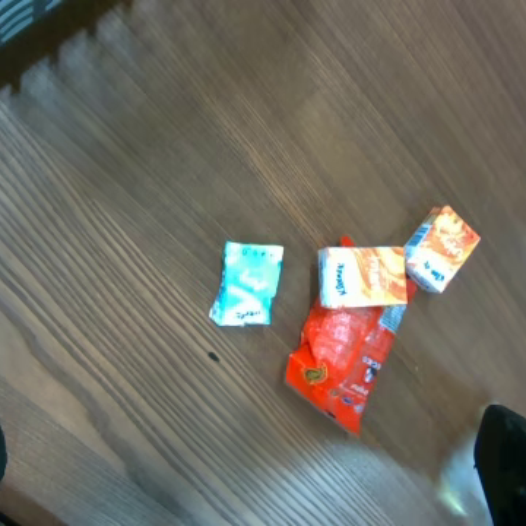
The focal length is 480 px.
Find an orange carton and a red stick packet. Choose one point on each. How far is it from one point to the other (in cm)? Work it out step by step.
Orange carton: pixel (441, 243), depth ≈ 46.7 cm
Red stick packet: pixel (348, 335), depth ≈ 43.1 cm
Offset across the image ≈ 13.2 cm
Depth offset = 46.7 - 43.1 = 3.6 cm
Straight-line distance = √(offset across the image² + depth offset²) = √(13.2² + 3.6²) = 13.7 cm
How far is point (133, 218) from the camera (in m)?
0.395
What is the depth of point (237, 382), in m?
0.444
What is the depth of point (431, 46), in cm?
47.2
